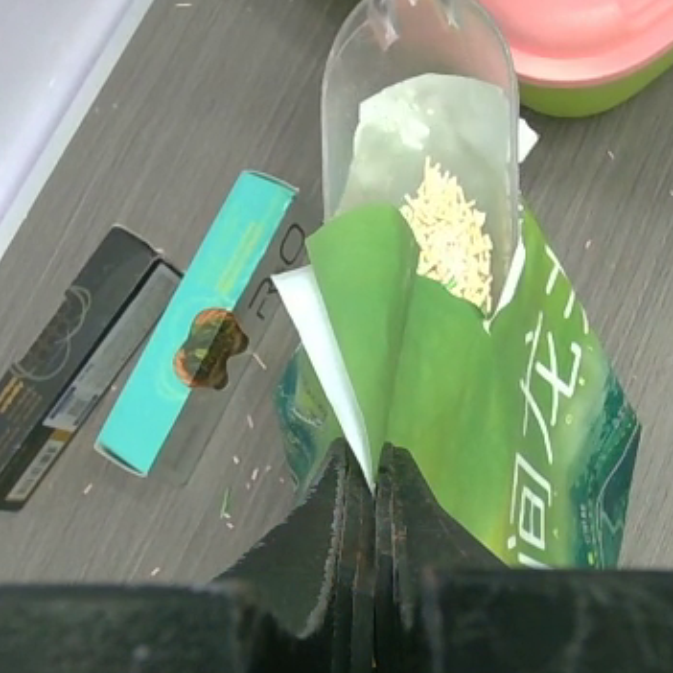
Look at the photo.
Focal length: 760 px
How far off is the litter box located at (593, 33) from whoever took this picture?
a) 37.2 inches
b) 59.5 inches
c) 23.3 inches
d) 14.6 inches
d) 14.6 inches
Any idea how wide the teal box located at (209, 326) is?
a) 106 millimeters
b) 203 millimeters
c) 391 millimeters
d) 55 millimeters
d) 55 millimeters
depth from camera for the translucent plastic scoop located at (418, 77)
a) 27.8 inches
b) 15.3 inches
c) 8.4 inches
c) 8.4 inches
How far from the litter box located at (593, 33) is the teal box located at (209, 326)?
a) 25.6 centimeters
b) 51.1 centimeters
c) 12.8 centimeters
a) 25.6 centimeters
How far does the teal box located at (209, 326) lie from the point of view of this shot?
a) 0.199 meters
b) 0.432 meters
b) 0.432 meters
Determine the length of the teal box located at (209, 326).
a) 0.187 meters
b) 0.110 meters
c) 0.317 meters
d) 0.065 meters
a) 0.187 meters
